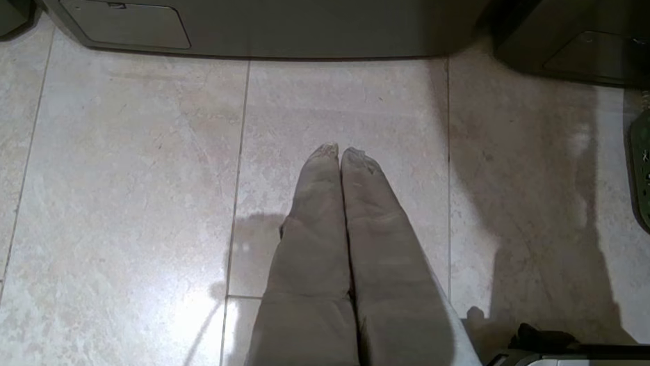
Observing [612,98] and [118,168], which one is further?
[612,98]

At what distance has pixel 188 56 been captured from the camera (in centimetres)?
74.3

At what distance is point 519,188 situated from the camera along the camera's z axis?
0.734 m

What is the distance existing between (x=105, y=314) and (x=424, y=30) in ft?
2.047

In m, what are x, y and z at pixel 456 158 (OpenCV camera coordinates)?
(0.207, -0.038, 0.739)

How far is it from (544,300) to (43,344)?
743mm

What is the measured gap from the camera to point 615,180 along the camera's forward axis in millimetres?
747

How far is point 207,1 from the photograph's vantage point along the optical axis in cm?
58.6

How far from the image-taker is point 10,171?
67.8 centimetres

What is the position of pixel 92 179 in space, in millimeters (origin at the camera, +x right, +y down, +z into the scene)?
(-360, -5, 686)

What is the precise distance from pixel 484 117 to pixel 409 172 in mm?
156

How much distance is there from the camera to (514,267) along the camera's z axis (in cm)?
70.6

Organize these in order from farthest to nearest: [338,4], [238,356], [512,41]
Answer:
[512,41] > [238,356] > [338,4]

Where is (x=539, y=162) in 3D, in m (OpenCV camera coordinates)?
(0.339, -0.032, 0.746)

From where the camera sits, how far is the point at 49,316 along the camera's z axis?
64.3 centimetres

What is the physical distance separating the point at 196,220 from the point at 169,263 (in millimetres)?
75

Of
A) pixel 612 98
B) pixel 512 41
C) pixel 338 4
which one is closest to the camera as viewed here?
pixel 338 4

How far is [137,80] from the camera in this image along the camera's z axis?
0.726 meters

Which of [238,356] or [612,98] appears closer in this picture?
[238,356]

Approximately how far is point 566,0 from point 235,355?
2.143 feet

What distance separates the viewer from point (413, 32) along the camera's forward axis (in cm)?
67.4

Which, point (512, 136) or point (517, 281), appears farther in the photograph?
point (512, 136)

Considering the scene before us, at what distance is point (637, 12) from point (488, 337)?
1.545 ft
